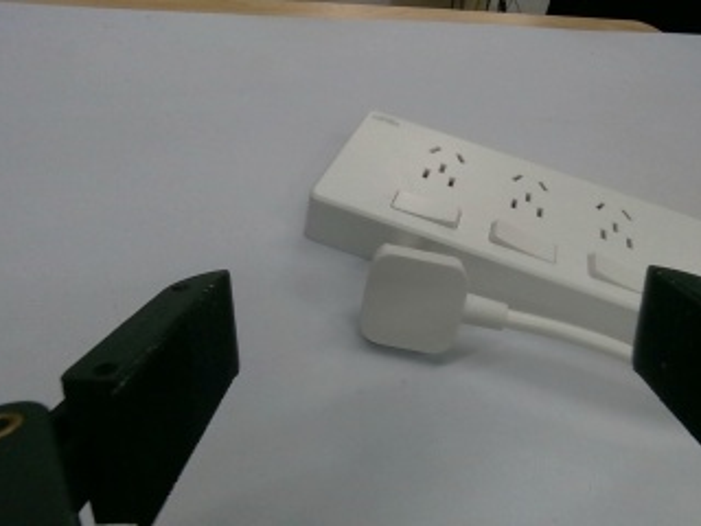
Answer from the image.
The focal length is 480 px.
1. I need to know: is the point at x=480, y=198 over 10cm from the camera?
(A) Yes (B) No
(A) Yes
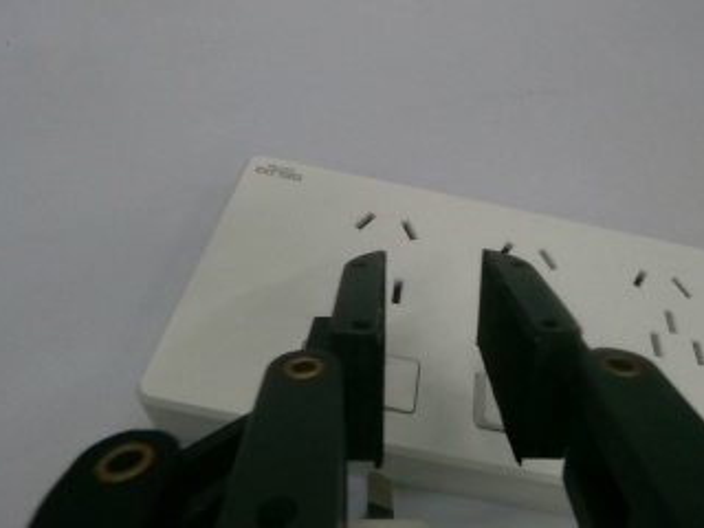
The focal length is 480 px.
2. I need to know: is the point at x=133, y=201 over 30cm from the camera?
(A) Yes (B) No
(B) No
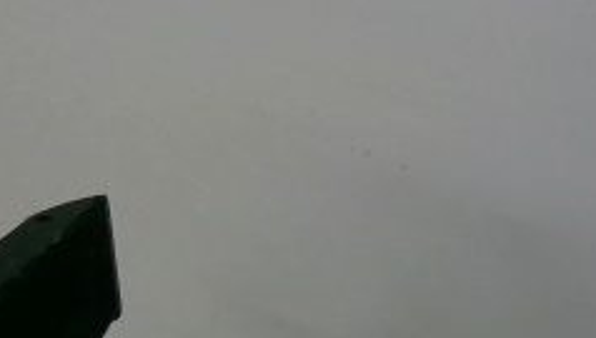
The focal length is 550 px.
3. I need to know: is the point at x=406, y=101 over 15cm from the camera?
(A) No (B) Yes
(B) Yes
